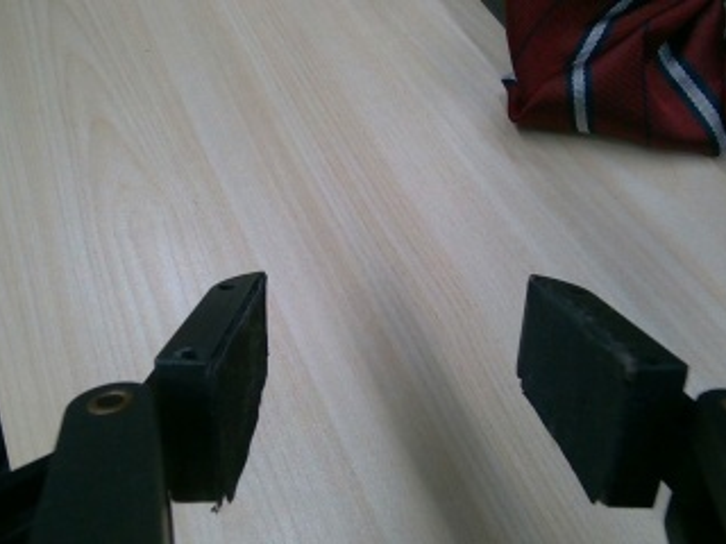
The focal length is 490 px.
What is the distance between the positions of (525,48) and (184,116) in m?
0.130

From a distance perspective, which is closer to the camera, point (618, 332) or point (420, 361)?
point (618, 332)

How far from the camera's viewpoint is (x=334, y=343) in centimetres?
16.1

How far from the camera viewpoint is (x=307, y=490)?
148 mm

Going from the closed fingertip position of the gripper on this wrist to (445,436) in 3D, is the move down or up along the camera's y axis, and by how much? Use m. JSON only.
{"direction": "down", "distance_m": 0.041}

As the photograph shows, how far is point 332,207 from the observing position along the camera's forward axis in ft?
0.577

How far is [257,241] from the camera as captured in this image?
0.576ft

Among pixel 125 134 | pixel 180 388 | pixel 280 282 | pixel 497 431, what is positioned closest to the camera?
pixel 180 388

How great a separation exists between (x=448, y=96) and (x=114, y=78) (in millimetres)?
143

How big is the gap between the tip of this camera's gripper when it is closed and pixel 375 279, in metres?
0.054

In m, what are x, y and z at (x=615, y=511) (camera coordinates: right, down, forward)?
(0.065, 0.062, 0.129)

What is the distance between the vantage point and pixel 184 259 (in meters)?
0.177

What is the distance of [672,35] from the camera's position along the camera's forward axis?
0.152 m

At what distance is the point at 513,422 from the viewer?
0.482 ft

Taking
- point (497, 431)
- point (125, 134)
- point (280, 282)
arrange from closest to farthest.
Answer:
point (497, 431) → point (280, 282) → point (125, 134)

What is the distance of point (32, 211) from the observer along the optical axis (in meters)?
0.193

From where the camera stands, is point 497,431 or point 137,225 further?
point 137,225

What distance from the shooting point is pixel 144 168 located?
0.630ft

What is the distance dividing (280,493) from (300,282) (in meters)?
0.067

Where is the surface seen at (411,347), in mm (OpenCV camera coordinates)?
(15, 24, 158)

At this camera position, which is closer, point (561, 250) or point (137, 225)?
point (561, 250)

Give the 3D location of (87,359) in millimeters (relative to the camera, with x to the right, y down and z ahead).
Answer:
(-98, 31, 170)

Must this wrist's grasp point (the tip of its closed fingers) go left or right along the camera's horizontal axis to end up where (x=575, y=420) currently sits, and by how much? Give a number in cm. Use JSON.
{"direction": "right", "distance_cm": 3.1}

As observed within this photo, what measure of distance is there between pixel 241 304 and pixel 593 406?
6.0cm

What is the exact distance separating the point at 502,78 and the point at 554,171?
4.1cm

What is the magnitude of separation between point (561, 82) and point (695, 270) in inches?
2.81

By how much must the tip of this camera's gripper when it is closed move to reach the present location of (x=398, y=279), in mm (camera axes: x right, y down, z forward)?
(7, -6, 52)
